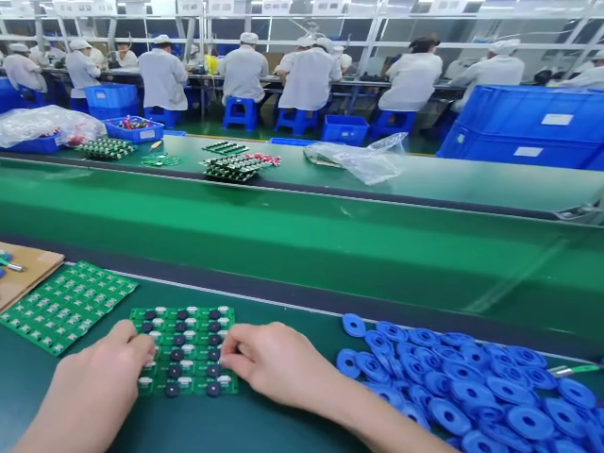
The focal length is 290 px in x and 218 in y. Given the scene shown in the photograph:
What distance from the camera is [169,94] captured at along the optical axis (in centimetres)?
280.6

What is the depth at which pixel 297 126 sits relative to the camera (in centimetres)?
330.9

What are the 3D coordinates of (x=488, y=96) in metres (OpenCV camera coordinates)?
(1.010, -0.964, 1.812)

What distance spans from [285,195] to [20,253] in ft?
1.938

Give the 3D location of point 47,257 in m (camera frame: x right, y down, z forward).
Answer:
(-0.348, 0.063, 0.347)

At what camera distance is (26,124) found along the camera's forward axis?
0.581m

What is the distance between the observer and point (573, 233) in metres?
0.761

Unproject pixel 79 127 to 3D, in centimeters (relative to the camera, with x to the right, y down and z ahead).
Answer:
(-67.8, -39.4, 72.5)

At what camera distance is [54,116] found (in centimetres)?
61.5

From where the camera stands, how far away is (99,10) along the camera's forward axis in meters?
2.471

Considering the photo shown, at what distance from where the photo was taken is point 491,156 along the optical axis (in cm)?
201.7

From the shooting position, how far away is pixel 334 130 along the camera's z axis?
9.606 ft

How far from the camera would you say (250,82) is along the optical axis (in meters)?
2.790
